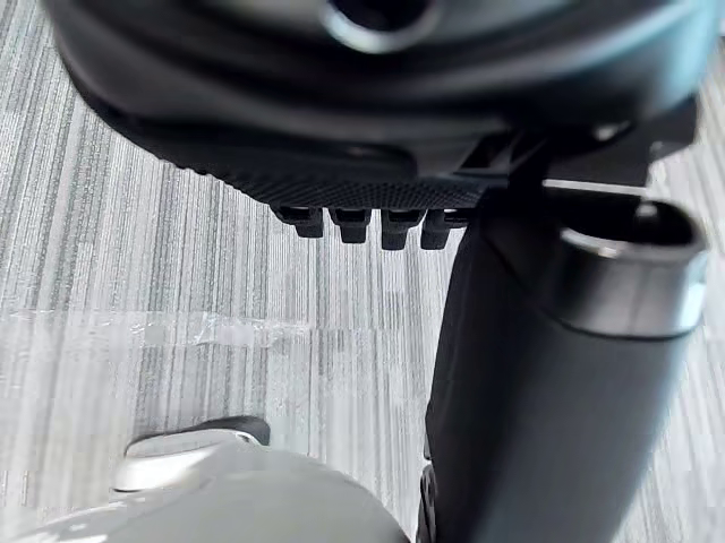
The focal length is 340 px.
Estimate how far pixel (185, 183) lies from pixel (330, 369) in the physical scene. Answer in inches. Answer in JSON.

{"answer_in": 17.1}

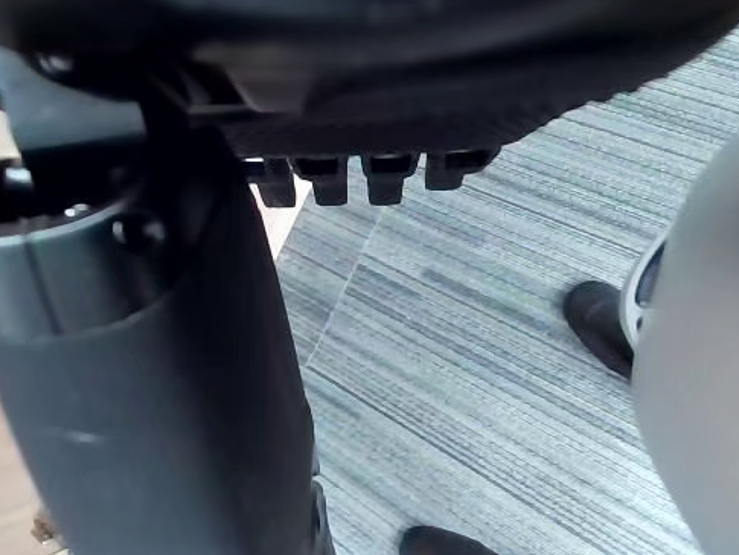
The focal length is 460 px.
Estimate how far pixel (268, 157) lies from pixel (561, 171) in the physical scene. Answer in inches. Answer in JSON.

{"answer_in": 23.3}

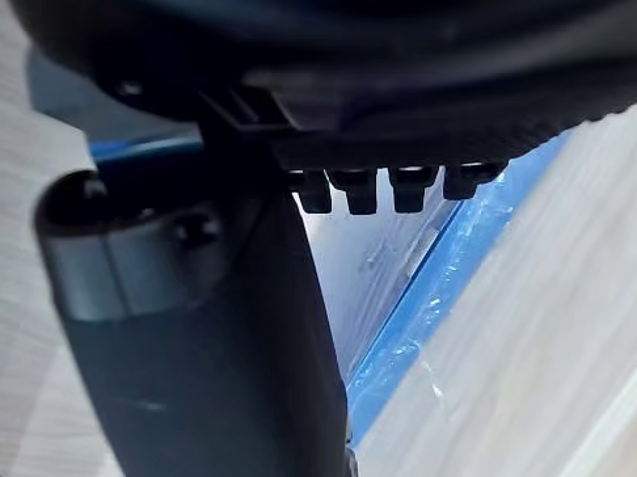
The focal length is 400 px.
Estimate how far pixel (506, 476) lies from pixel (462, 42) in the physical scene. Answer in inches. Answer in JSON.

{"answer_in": 8.4}

